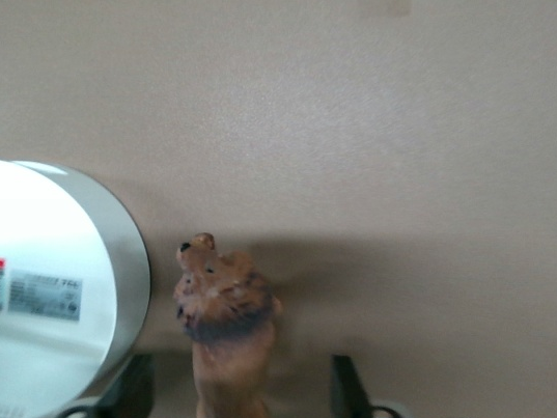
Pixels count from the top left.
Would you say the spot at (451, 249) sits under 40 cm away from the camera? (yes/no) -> yes
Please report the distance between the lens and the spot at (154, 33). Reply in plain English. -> Depth: 19.1 cm.
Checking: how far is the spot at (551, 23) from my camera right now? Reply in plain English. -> I'd say 18.0 cm.
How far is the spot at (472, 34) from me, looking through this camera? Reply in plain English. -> Its depth is about 18.2 cm.
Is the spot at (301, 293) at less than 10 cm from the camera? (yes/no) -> no
